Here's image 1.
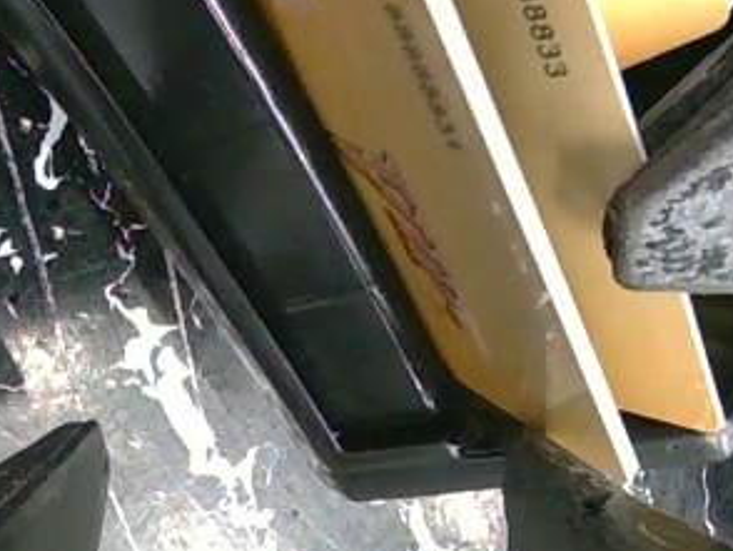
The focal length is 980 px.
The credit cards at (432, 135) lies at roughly 4 inches from the camera.
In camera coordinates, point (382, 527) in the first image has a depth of 9 inches.
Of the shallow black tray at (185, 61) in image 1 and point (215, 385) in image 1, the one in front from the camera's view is the shallow black tray at (185, 61) in image 1.
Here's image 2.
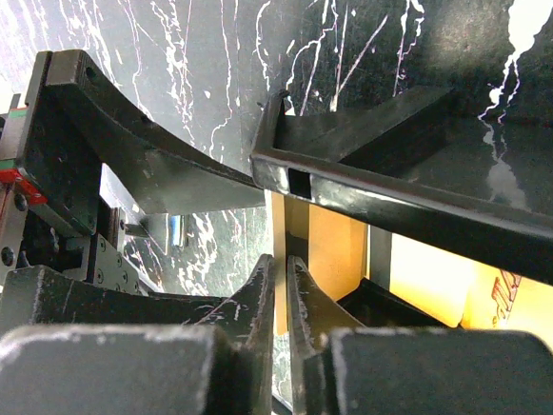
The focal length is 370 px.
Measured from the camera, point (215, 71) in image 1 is 5 inches away.
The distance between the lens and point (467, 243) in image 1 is 5 inches.
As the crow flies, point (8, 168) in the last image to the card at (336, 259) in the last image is 5 inches.
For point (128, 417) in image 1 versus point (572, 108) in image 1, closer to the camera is point (572, 108) in image 1.
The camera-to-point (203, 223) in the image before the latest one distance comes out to 5 inches.
